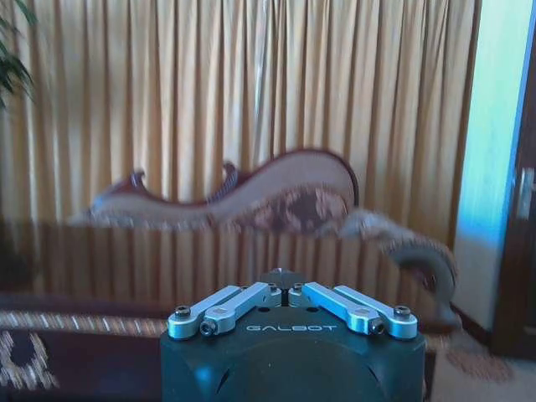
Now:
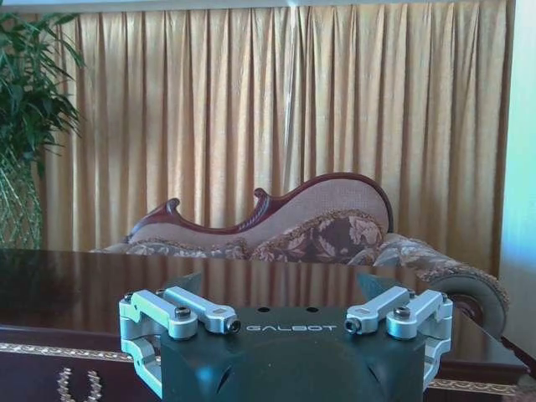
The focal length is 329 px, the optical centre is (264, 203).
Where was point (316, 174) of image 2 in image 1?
[286, 149]
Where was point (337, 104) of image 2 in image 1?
[309, 78]
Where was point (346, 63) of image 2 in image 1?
[318, 35]
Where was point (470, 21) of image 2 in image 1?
[441, 0]
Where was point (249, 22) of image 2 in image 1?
out of view
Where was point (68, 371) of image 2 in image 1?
[9, 337]
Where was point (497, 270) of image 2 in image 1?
[452, 241]
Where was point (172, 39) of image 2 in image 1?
[137, 1]
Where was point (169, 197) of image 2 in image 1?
[135, 168]
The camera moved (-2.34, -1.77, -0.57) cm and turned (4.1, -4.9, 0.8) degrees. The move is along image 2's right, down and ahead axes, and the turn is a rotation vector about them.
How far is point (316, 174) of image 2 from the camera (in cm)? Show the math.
Same point in image 1: (286, 149)
Lens distortion: small
Without the rotation = (286, 149) rotated by (-4.1, 4.9, -0.8) degrees = (314, 172)
Shift in x = 314 − 316 = -2 px, too small to triangulate
Estimated depth ≈ 255.6 cm
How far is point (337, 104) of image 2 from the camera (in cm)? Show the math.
Same point in image 1: (309, 78)
Lens distortion: small
Without the rotation = (309, 78) rotated by (-4.1, 4.9, -0.8) degrees = (335, 102)
Shift in x = 335 − 337 = -2 px, too small to triangulate
Estimated depth ≈ 252.2 cm
